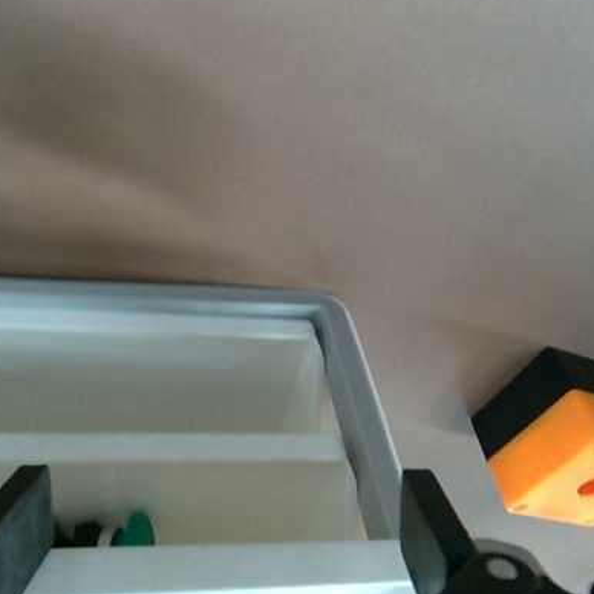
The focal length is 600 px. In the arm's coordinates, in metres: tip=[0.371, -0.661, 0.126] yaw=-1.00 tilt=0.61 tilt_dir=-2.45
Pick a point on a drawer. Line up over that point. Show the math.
Drawer: pixel (228, 579)
Spot straight below the gripper: (212, 224)
Offset right in the picture ≈ -0.001 m
Offset up in the picture ≈ -0.026 m
Picture right, in the arm's axes = (cos(yaw), sin(yaw)) = (cos(-1.00), sin(-1.00)) = (0.540, -0.841)
Picture up, in the arm's axes = (-sin(yaw), cos(yaw)) = (0.841, 0.540)
Move = offset right × picture right + offset up × picture up = -0.001 × (0.540, -0.841) + (-0.026) × (0.841, 0.540) = (-0.022, -0.013) m
New position = tip + move = (0.371, -0.661) + (-0.022, -0.013) = (0.349, -0.674) m
Distance to move = √((-0.022)² + (-0.013)²) = 0.026 m
Lined up before the move (within 0.02 m)? 0.026 ≥ 0.02, so no
